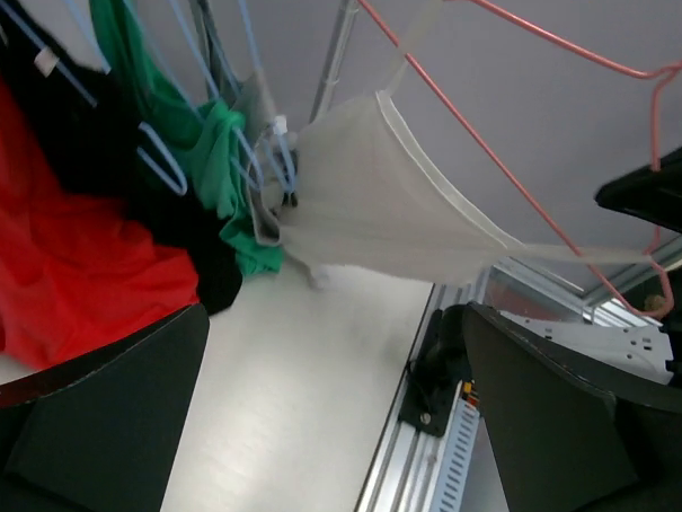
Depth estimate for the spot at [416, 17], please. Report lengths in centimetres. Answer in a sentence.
In this image, the depth of the spot at [416, 17] is roughly 62.4 centimetres.
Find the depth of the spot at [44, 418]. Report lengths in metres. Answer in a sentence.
Seen from the camera, the spot at [44, 418] lies at a depth of 0.069 metres.
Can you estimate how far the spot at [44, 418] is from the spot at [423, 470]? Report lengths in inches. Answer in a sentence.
The segment joining the spot at [423, 470] and the spot at [44, 418] has a length of 23.7 inches.
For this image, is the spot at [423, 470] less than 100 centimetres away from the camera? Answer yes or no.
Yes
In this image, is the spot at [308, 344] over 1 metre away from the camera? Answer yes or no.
No
